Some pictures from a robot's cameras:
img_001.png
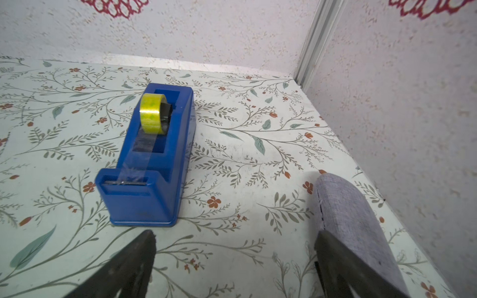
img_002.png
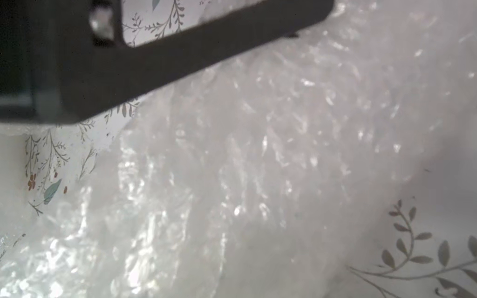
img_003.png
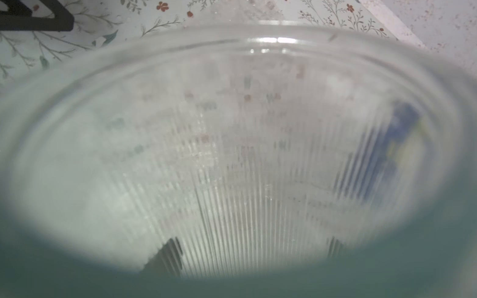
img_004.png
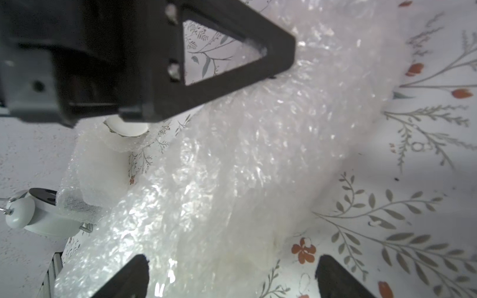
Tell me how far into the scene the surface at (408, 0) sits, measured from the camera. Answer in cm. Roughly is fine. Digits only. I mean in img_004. 16
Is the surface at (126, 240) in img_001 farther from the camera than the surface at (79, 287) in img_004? yes
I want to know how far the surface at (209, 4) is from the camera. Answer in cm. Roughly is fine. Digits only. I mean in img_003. 32
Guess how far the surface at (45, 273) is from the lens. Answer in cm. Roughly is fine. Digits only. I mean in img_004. 52
